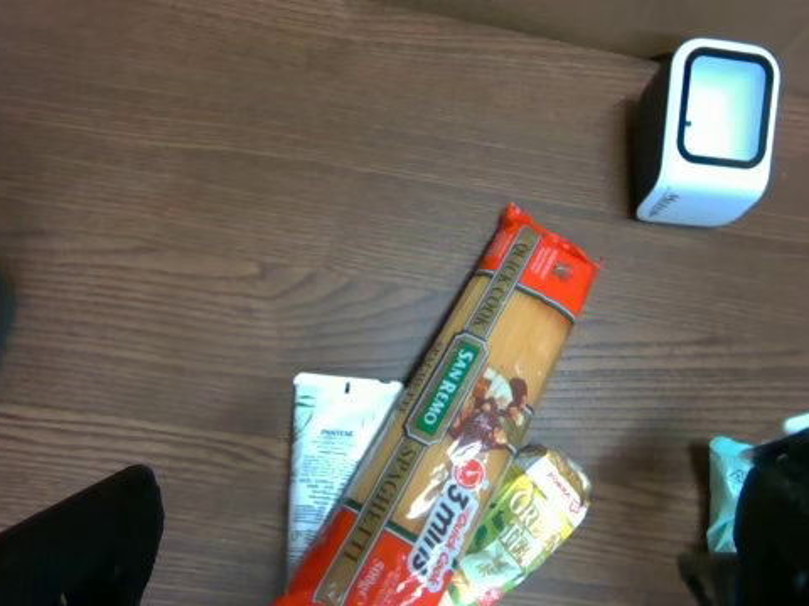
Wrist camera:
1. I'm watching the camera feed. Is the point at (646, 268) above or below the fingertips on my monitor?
above
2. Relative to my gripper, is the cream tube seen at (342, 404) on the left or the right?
left
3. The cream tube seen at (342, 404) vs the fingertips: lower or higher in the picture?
higher
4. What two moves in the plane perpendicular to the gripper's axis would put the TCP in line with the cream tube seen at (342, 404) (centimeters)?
6.6 to the left and 15.1 down
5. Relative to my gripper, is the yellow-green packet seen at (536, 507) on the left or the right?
right
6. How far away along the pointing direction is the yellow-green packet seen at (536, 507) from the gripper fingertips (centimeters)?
18.1
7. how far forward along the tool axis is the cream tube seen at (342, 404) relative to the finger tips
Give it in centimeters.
23.0
